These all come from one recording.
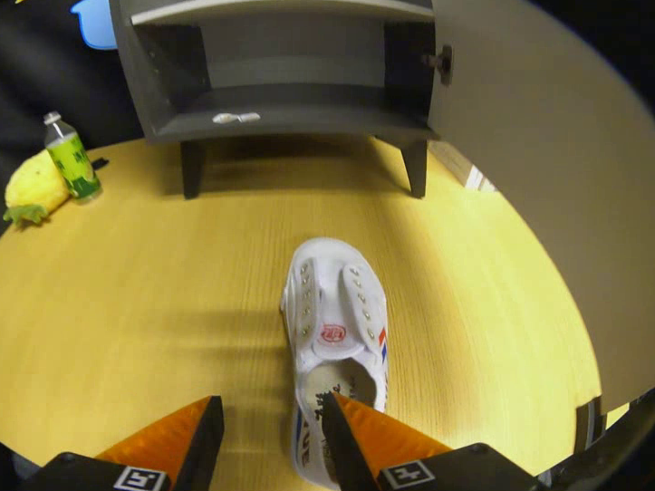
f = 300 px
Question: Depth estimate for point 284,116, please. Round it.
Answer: 12 in

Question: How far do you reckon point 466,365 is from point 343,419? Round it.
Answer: 7 in

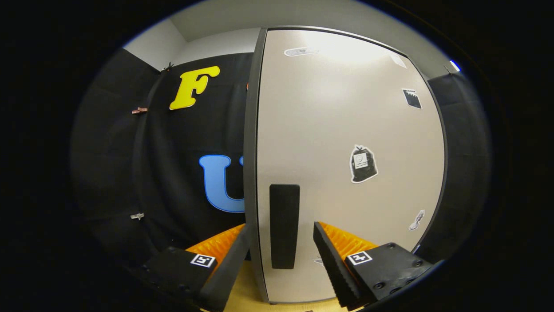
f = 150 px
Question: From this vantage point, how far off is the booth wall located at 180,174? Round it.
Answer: 24 in

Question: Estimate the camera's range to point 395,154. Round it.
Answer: 6 in

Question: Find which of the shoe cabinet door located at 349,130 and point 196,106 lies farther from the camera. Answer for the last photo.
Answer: point 196,106

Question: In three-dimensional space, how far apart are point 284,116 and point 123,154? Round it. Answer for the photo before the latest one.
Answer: 19 in

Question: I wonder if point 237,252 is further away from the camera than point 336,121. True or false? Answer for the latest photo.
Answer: false

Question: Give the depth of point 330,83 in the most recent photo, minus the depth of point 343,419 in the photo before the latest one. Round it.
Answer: 2 in

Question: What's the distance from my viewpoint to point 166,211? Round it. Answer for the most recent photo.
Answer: 23 in

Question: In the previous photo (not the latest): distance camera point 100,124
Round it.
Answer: 22 in

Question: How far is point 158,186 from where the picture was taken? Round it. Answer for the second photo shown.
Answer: 23 in

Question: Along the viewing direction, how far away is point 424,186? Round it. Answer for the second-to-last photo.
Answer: 16 in

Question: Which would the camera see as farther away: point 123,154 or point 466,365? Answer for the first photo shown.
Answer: point 123,154

